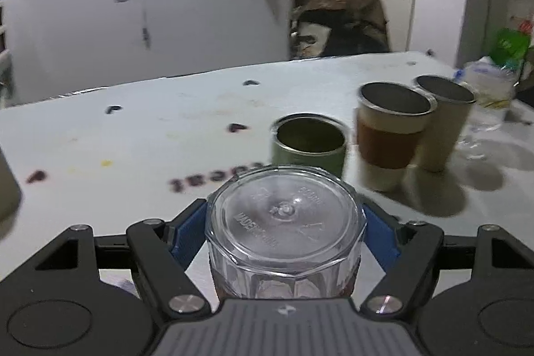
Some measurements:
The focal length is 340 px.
Which side should I shove the tan cup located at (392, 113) from, left or right, so it slides out of the frame across the closer side edge? left
If someone looks at a mirrored copy of this photo, which side, right or left, should they search for the tan cup? left
